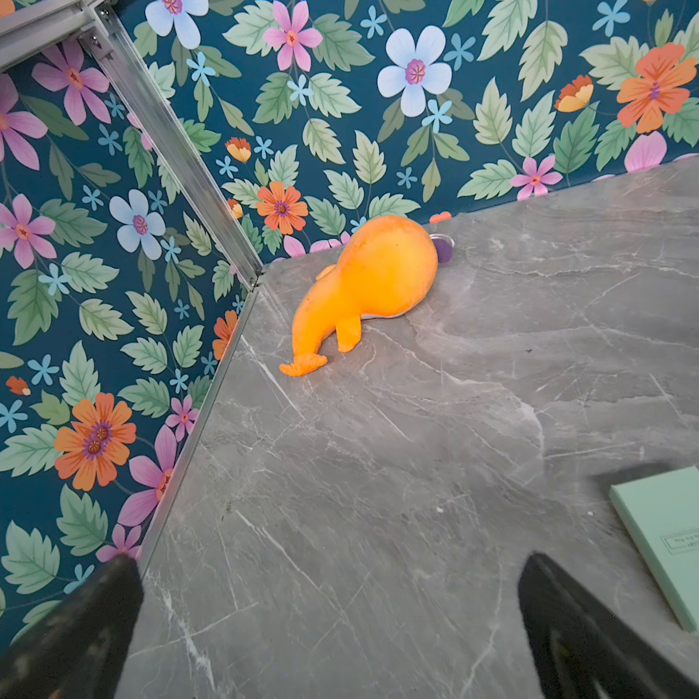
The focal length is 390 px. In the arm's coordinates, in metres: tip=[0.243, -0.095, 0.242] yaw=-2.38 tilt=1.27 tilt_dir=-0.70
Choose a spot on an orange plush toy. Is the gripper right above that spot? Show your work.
Orange plush toy: pixel (380, 278)
Where the gripper would land: (466, 693)
Error right in the picture: about -0.007 m
Error up in the picture: about 0.332 m
Picture right, in the arm's axes = (cos(yaw), sin(yaw)) = (cos(-2.38), sin(-2.38)) = (-0.724, -0.690)
Picture up, in the arm's axes = (-sin(yaw), cos(yaw)) = (0.690, -0.724)
Move = error right * picture right + error up * picture up = -0.007 * (-0.724, -0.690) + 0.332 * (0.690, -0.724) = (0.234, -0.236) m
Goal = tip + move = (0.243, -0.095) + (0.234, -0.236) = (0.477, -0.331) m
Length of the move = sqrt(0.234^2 + (-0.236)^2) = 0.332 m
Lined up (within 0.02 m)? 0.332 >= 0.02, so no
